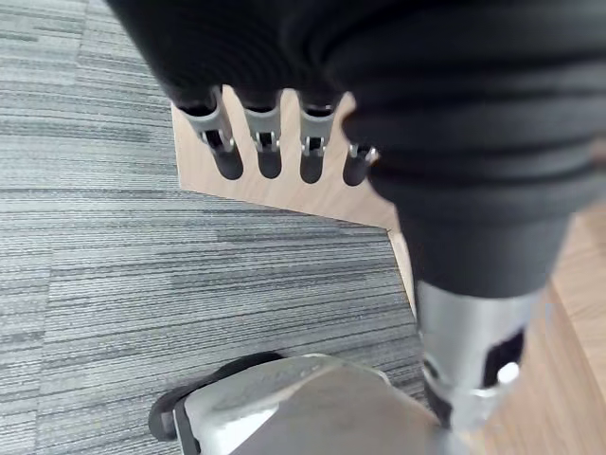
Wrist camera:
<question>From where this photo was taken, how far away is pixel 155,366? Tell me briefly.</question>
<answer>0.39 m from the camera.</answer>
<question>When you look at this picture and think about how far things are from the camera, which would you say is nearer, pixel 64,267 or pixel 137,181? Tell me briefly.</question>
<answer>Pixel 64,267 is the nearer one.</answer>
<question>What depth would a depth sensor at the camera report for pixel 60,136? Tell me briefly.</question>
<answer>The depth is 0.47 m.</answer>
